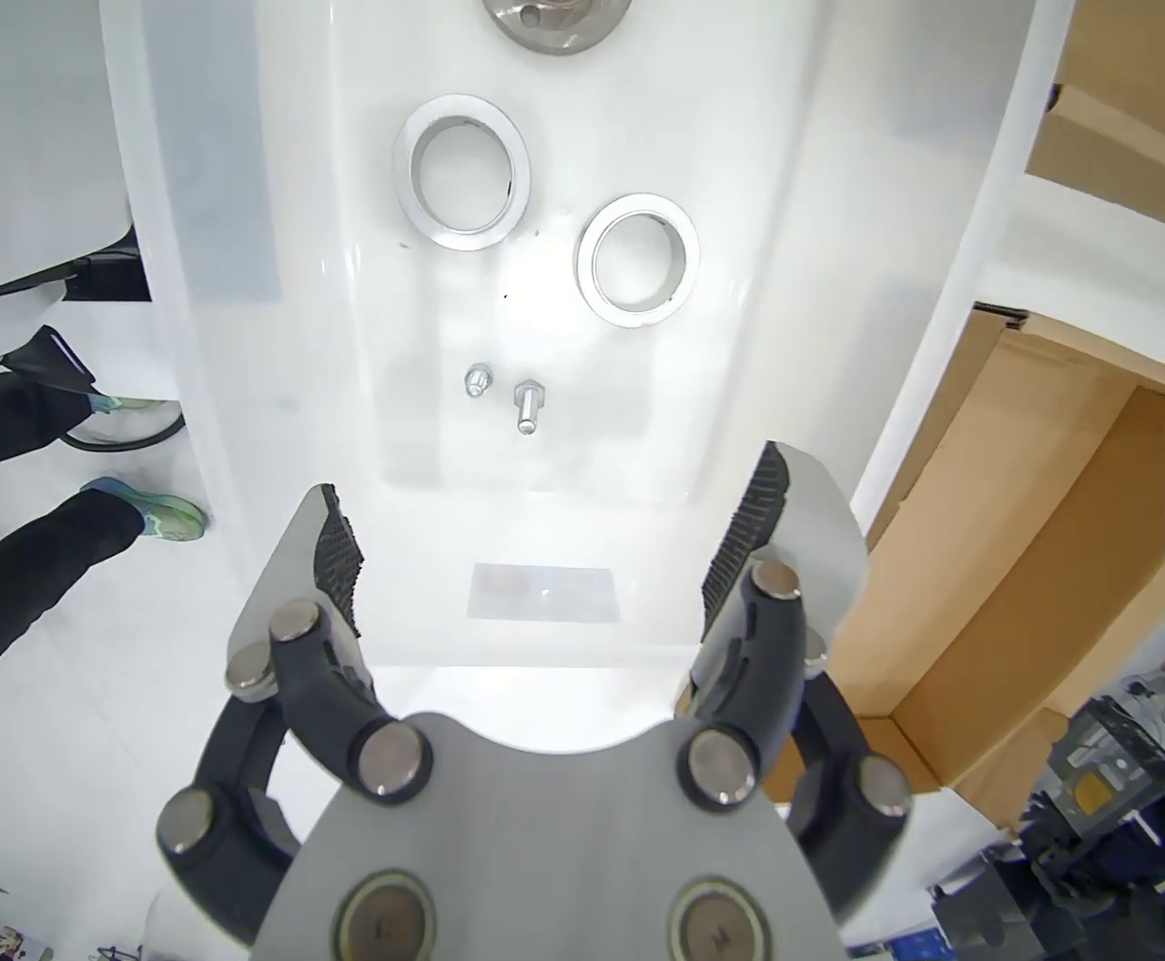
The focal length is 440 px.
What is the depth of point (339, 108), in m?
0.15
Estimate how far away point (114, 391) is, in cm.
55.3
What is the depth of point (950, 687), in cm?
31.3
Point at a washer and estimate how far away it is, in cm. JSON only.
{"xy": [447, 111], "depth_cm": 14.4}
